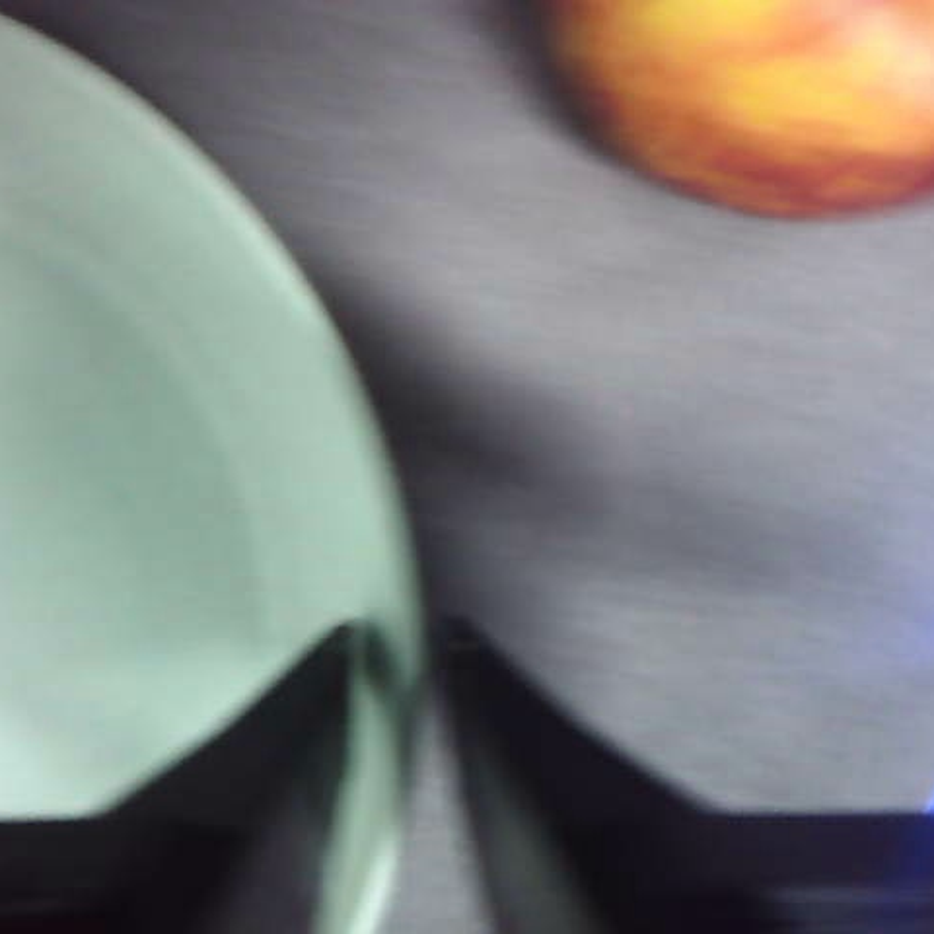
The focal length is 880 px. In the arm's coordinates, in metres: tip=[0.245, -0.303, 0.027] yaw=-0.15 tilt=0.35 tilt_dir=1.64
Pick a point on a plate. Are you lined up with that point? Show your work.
Plate: at (14, 487)
Going straight down, the gripper lands at: (399, 647)
Offset right in the picture ≈ -0.066 m
Offset up in the picture ≈ 0.024 m
Picture right, in the arm's axes = (cos(yaw), sin(yaw)) = (cos(-0.15), sin(-0.15)) = (0.989, -0.149)
Picture up, in the arm's axes = (-sin(yaw), cos(yaw)) = (0.149, 0.989)
Move = offset right * picture right + offset up * picture up = -0.066 * (0.989, -0.149) + 0.024 * (0.149, 0.989) = (-0.062, 0.034) m
New position = tip + move = (0.245, -0.303) + (-0.062, 0.034) = (0.183, -0.269) m
Distance to move = sqrt((-0.062)^2 + 0.034^2) = 0.071 m
Lined up (within 0.02 m)? 0.071 >= 0.02, so no
